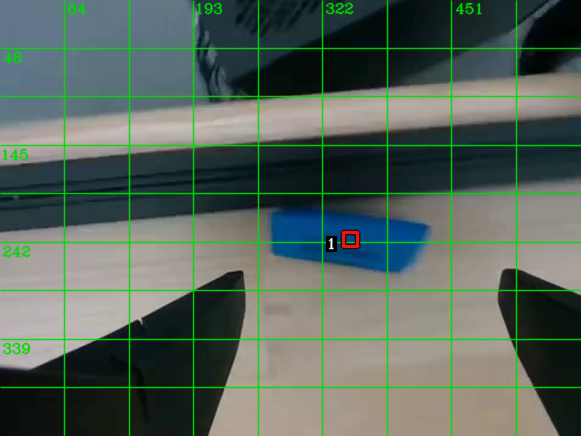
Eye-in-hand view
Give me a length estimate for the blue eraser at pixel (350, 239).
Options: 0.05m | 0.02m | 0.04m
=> 0.05m
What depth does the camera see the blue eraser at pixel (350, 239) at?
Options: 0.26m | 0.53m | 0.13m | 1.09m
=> 0.13m
